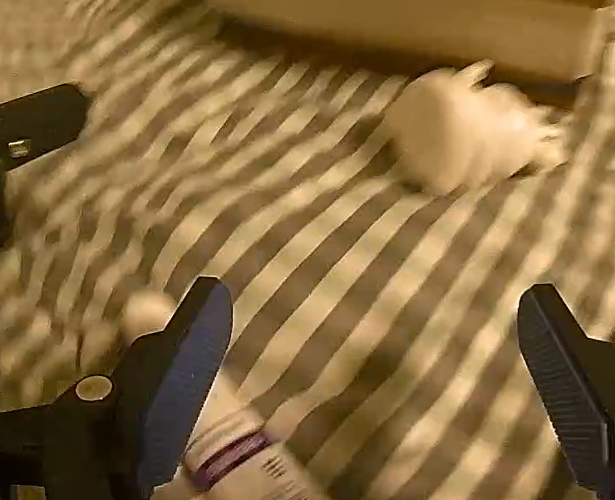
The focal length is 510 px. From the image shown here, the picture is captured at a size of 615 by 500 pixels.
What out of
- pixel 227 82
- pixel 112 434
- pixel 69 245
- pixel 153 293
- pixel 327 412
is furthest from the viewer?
pixel 227 82

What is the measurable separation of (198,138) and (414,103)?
106 mm

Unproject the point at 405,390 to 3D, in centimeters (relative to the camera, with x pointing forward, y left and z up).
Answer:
(15.5, -2.9, -4.5)

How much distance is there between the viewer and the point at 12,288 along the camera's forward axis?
0.202 m

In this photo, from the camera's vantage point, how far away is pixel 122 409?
0.249 feet

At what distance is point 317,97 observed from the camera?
0.829 feet

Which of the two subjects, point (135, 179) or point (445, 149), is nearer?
point (445, 149)

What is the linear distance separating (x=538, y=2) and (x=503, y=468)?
7.24 inches

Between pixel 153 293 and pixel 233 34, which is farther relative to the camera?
pixel 233 34

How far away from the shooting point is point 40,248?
20.9 centimetres

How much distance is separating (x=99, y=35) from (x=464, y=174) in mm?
230

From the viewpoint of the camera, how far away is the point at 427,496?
138mm

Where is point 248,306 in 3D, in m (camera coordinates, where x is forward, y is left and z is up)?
(0.170, 0.020, -0.019)

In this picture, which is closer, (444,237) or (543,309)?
(543,309)

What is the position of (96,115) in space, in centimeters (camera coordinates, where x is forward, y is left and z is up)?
(24.8, 11.3, 6.6)

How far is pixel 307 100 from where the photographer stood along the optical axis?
25.1 centimetres

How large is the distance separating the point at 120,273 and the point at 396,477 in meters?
0.122

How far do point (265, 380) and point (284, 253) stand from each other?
46mm

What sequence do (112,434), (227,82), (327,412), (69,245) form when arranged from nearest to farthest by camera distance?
(112,434) < (327,412) < (69,245) < (227,82)

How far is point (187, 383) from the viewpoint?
0.289 feet

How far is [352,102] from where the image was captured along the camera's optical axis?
248mm

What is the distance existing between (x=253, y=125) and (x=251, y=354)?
12.0 centimetres

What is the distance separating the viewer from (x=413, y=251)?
0.181 metres
